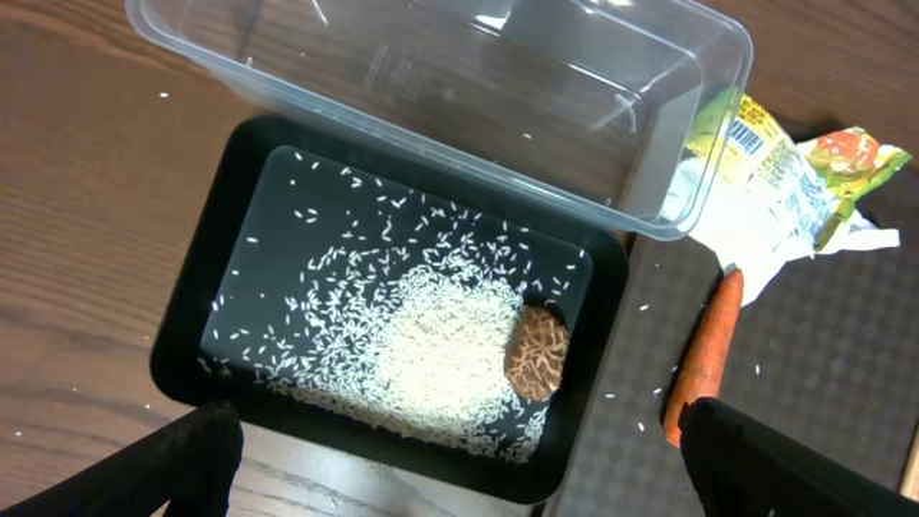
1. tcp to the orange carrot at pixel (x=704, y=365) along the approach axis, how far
For the fingertips to be even with the orange carrot at pixel (x=704, y=365), the arm must advance 19.4 centimeters.
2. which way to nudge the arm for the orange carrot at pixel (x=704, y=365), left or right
Aligning the TCP with the orange carrot at pixel (x=704, y=365) requires a shift to the right.
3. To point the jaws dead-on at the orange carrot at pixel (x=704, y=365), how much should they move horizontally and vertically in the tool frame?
In gripper coordinates, pointing the fingers straight at the orange carrot at pixel (x=704, y=365) calls for a shift of 17.2 centimeters to the right and 14.2 centimeters down.
